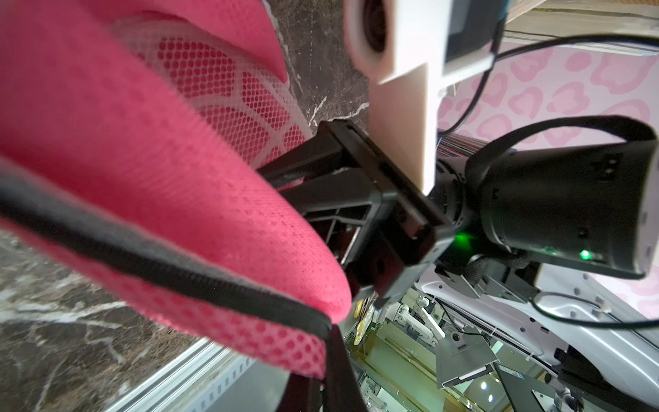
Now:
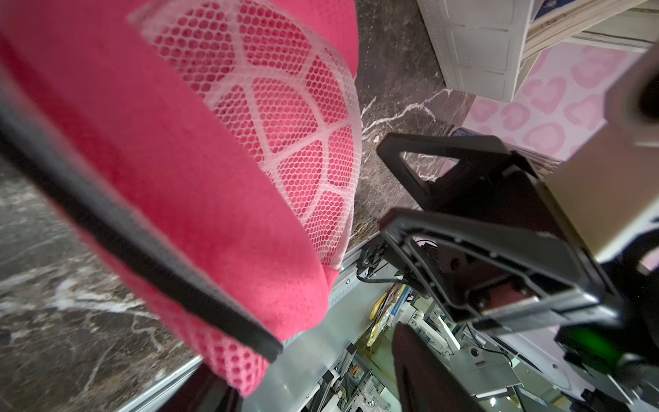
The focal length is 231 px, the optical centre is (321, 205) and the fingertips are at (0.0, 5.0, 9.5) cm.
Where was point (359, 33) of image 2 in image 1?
[299, 37]
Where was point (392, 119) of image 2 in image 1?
[346, 117]
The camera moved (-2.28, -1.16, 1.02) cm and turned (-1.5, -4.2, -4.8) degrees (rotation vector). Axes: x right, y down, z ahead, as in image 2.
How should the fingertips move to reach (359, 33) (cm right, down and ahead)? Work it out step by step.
In image 1: (299, 37)
Lens distortion: small
Without the rotation = (299, 37) rotated by (1.5, 4.2, 4.8) degrees = (330, 27)
Disparity in x = 330 - 359 = -29 px
Pixels from centre = 330 - 321 = 9 px
Depth = (focal length · move right - pixels from centre · move ahead) / disparity = (231 · (-2.28) - 9 · 1.02) / (-29) = (-526.68 - 9.18) / (-29) = -535.86 / (-29) = 18.5 cm
Right of the camera ≈ 3.0 cm
Down from the camera ≈ -13.0 cm
From the fingertips = (right, down, depth) - fingertips = (3.0, -13.0, 18.5) - (0.0, 5.0, 9.5) = (3.0, -18.0, 9.0) cm
Would the fingertips close on that exact spot? no
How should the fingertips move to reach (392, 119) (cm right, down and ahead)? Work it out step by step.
In image 1: (346, 117)
Lens distortion: small
Without the rotation = (346, 117) rotated by (1.5, 4.2, 4.8) degrees = (371, 112)
Disparity in x = 371 - 392 = -21 px
Pixels from centre = 371 - 321 = 50 px
Depth = (focal length · move right - pixels from centre · move ahead) / disparity = (231 · (-2.28) - 50 · 1.02) / (-21) = (-526.68 - 51) / (-21) = -577.68 / (-21) = 27.5 cm
Right of the camera ≈ 8.4 cm
Down from the camera ≈ -9.7 cm
From the fingertips = (right, down, depth) - fingertips = (8.4, -9.7, 27.5) - (0.0, 5.0, 9.5) = (8.4, -14.7, 18.0) cm
Would the fingertips close on that exact spot? no
